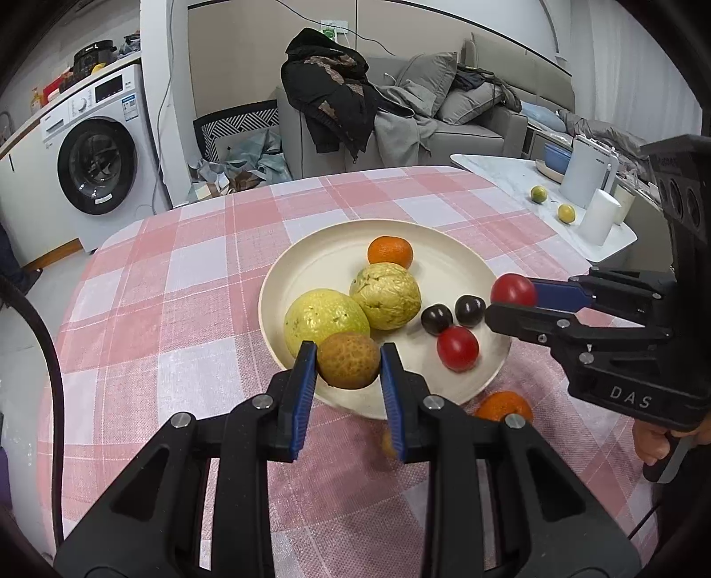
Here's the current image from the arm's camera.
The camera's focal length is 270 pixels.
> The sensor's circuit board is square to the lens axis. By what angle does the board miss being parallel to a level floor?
Roughly 44 degrees.
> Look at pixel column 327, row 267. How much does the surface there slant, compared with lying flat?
Roughly 9 degrees.
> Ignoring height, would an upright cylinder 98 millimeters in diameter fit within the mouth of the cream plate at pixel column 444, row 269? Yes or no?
Yes.
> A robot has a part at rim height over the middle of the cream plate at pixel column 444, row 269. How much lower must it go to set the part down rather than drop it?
Roughly 23 millimeters.
